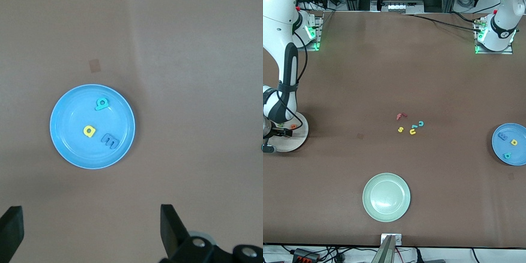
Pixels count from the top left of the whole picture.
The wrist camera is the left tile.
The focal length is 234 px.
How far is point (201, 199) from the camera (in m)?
0.571
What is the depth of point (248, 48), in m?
0.538
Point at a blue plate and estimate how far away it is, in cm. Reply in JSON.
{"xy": [66, 146], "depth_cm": 55.7}
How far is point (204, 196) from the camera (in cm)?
57.1
